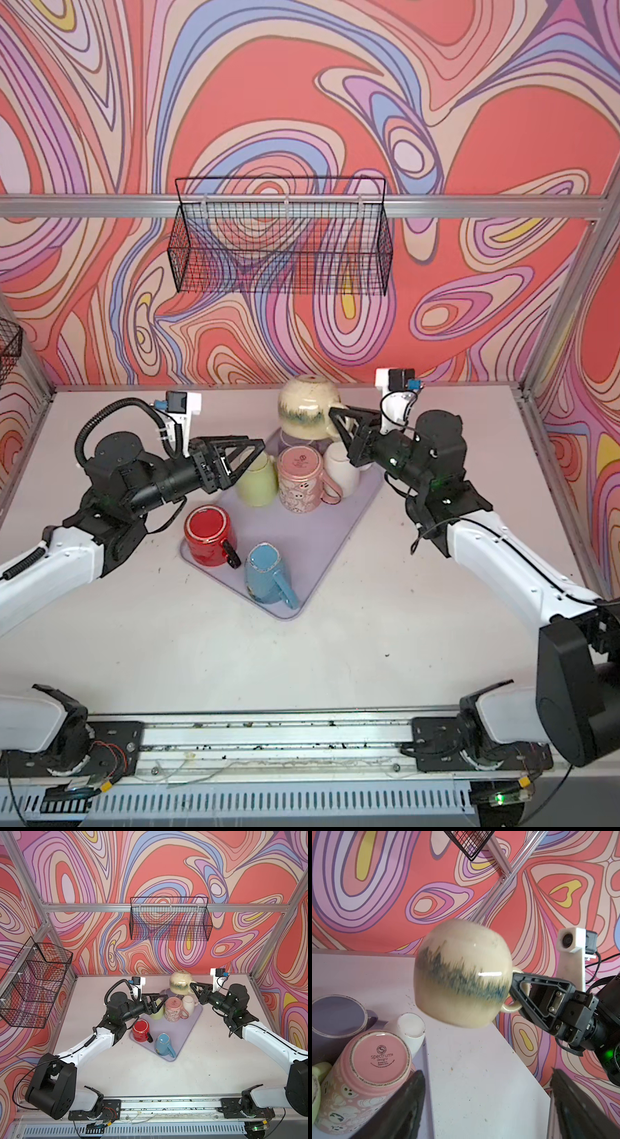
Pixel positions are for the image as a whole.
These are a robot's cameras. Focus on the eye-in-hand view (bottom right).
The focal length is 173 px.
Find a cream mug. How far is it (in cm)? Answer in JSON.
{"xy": [462, 975], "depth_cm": 13.8}
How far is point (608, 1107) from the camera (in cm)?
63.7
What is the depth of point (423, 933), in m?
0.648
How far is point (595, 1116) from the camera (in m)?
0.062
